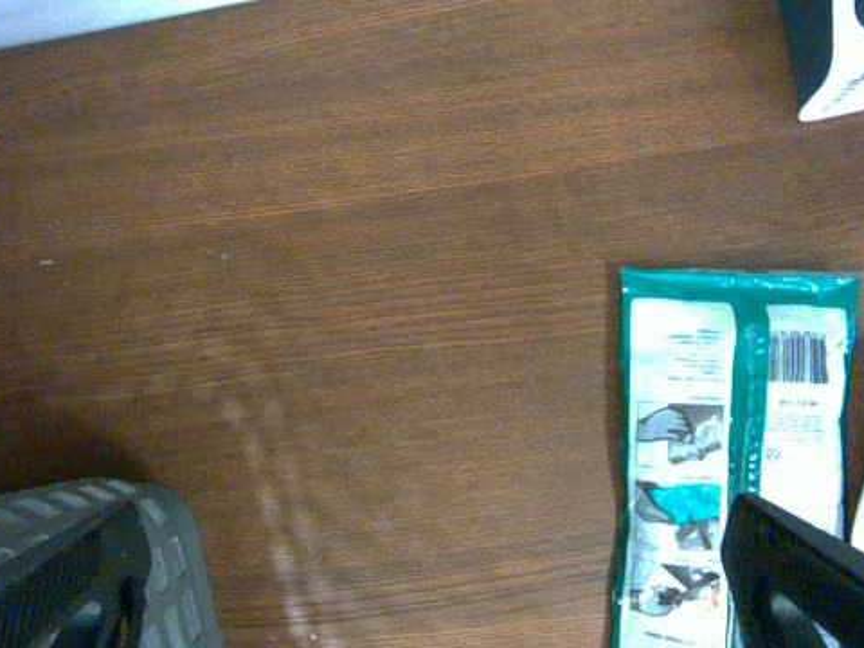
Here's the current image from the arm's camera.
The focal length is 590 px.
- If I crop the image to keep only what lies left of the gripper, will the green packet at (738, 339) still be in the crop?
- no
- Seen through the back of a slide of this image, which side holds the barcode, right or left?
- left
- If the barcode were shoved to the left across the picture, would it head toward the middle or the edge?
- the middle
